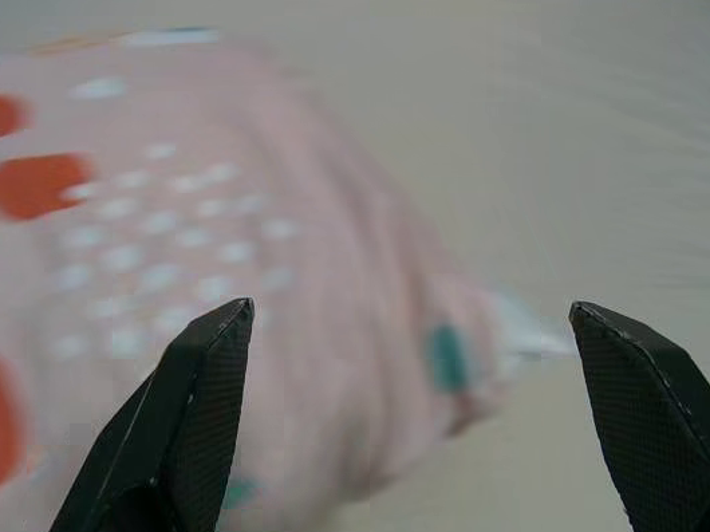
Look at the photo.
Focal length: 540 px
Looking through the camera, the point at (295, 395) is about 25.7 cm away.
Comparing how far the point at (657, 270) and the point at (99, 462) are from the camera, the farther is the point at (657, 270).
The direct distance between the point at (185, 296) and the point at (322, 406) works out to 8.2 cm.
